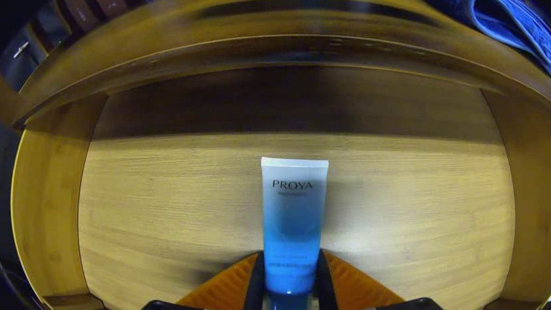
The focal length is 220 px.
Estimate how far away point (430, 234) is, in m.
0.14
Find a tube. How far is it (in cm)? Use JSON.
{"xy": [294, 177], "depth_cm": 11.9}
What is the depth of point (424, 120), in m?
0.16
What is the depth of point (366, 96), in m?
0.16
